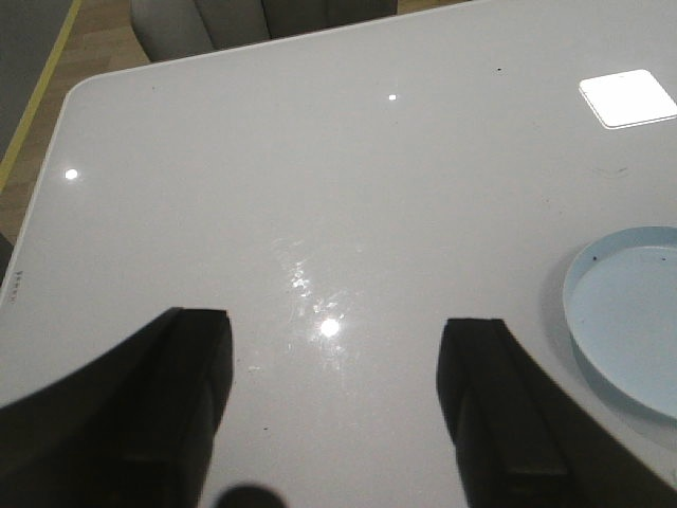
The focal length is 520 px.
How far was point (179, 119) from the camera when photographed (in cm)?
72.4

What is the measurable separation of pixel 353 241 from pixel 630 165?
0.309 m

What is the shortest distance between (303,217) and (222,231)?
92mm

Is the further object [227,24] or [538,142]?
[227,24]

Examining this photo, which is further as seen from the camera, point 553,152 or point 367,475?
point 553,152

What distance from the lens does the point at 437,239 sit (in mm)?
535

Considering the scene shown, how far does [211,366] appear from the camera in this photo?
3.83 inches

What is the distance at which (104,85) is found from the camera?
0.800 m

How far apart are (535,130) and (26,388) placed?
60.2 cm

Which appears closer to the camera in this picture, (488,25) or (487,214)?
(487,214)

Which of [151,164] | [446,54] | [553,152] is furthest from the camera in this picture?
[446,54]

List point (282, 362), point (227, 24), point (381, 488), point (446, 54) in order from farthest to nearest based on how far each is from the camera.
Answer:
point (227, 24), point (446, 54), point (282, 362), point (381, 488)

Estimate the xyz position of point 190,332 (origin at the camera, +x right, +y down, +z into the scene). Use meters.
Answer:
(-0.030, 0.021, 0.105)

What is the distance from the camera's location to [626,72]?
0.658 meters

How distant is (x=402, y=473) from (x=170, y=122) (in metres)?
0.543

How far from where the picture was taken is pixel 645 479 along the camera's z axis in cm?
6.9

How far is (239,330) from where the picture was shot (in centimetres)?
49.9

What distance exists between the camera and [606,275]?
482 mm

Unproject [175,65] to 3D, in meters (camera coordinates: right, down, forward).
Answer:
(-0.255, -0.256, 0.810)

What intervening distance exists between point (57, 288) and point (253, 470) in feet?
1.000

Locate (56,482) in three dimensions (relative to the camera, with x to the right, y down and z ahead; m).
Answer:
(-0.035, 0.031, 0.065)

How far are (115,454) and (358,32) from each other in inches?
31.64

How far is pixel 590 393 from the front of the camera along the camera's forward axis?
1.378 ft
